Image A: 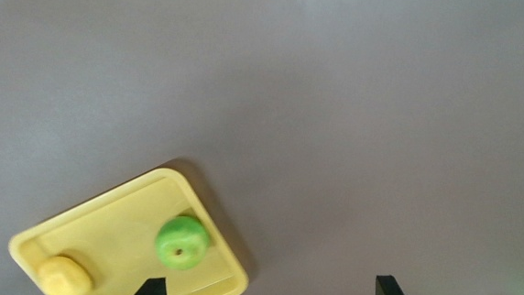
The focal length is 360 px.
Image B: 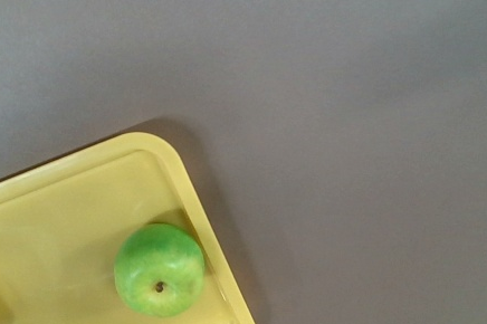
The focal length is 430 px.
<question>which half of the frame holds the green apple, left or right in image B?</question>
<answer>Left.</answer>
